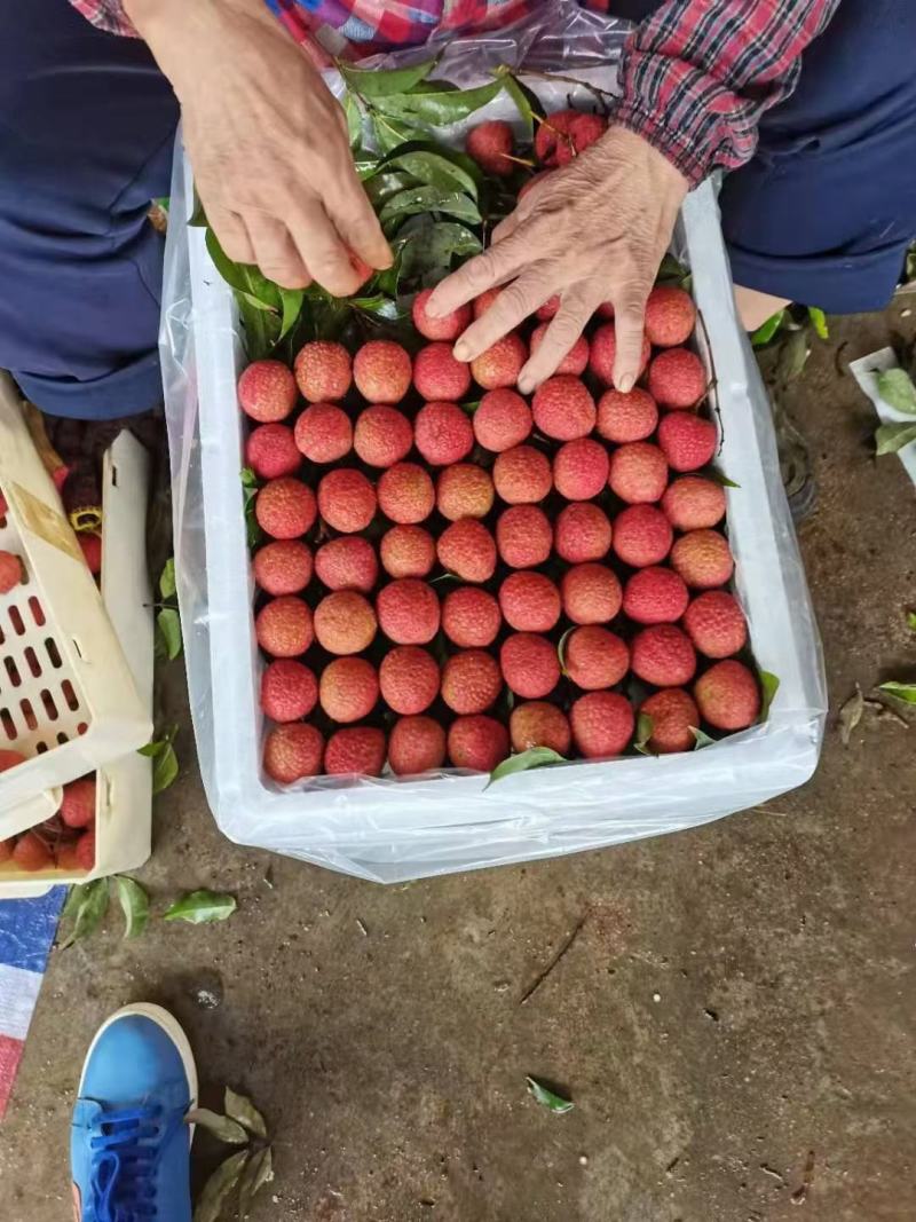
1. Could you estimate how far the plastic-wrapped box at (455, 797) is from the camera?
763 mm
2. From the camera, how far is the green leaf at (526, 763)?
750 mm
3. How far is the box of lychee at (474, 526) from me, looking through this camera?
812 mm
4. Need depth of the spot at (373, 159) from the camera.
842 mm
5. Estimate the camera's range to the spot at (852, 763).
1063 mm
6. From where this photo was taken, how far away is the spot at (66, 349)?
926 mm
